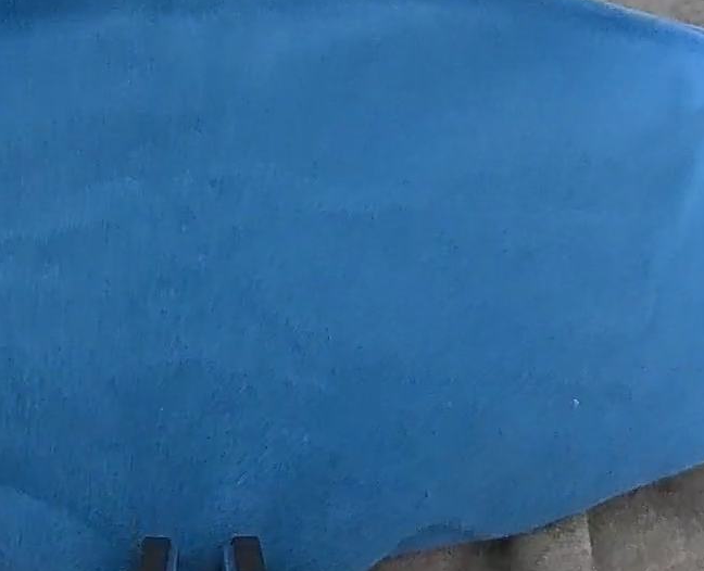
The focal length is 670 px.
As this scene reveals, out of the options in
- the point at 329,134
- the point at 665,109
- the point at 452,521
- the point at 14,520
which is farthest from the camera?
the point at 665,109

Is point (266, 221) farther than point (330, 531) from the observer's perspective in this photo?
Yes

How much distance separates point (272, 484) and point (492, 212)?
0.287 ft

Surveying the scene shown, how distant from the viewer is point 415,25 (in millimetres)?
184

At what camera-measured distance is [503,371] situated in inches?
6.01

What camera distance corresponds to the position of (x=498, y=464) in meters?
0.146

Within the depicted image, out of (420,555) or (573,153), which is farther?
(573,153)

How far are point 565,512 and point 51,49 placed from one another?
6.88 inches

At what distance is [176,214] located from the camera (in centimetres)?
14.9

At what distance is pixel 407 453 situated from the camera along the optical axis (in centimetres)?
14.2

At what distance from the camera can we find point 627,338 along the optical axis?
0.166 m

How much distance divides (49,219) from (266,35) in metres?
0.077

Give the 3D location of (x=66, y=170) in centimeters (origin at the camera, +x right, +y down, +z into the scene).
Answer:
(-6.7, -2.9, 14.8)

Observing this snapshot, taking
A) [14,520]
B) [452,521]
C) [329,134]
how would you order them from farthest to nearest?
[329,134] > [452,521] > [14,520]

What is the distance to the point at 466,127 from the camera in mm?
177

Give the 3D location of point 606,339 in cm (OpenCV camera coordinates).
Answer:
(6.7, 1.2, 16.3)

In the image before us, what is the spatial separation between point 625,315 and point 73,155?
14.6cm

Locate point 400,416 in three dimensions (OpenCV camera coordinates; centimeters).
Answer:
(1.1, 2.8, 14.4)

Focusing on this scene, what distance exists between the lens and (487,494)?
5.65 inches

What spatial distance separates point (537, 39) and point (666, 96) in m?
0.051

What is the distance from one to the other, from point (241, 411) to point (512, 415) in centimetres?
6.2

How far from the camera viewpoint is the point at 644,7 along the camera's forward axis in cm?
24.8

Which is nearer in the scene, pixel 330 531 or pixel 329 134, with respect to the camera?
pixel 330 531
